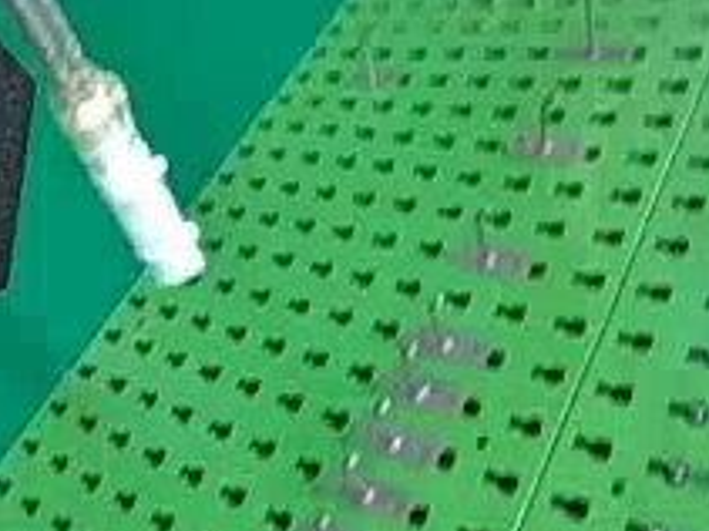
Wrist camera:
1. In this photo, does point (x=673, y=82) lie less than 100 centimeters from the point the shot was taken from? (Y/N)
Y
